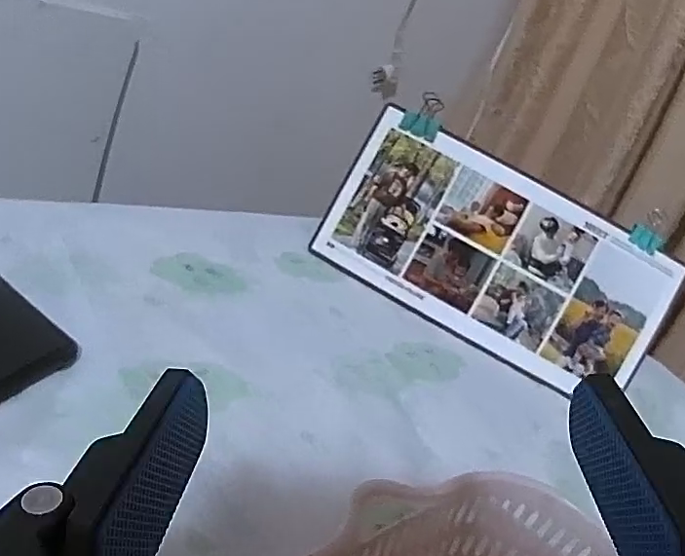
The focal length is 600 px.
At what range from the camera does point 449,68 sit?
1.14 m

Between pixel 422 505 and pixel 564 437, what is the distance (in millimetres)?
251

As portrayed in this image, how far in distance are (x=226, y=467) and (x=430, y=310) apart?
25.8 cm

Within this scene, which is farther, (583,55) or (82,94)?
(583,55)

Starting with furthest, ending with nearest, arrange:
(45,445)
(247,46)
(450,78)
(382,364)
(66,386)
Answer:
(450,78)
(247,46)
(382,364)
(66,386)
(45,445)

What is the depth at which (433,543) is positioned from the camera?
212mm

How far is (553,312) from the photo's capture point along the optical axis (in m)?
0.46

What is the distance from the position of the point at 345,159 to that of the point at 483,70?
35.5 centimetres

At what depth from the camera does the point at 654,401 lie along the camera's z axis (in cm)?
49.0

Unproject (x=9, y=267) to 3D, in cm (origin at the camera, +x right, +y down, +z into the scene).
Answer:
(-19.5, -0.2, 31.2)

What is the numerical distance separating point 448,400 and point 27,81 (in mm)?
695

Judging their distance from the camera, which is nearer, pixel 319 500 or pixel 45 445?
pixel 45 445

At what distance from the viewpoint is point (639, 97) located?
0.88m

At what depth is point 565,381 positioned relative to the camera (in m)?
0.46

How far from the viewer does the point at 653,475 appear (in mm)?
76

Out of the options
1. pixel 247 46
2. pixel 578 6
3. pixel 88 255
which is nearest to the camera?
pixel 88 255

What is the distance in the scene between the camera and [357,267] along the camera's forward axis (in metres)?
0.50

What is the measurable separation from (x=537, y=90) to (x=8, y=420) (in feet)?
3.58

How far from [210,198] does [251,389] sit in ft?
2.45

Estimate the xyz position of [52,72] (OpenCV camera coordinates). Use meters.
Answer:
(-0.410, -0.275, 0.730)

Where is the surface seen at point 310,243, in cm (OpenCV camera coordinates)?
(-2.8, -2.9, 52.1)

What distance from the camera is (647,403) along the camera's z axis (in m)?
0.49

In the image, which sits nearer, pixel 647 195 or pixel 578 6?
pixel 647 195
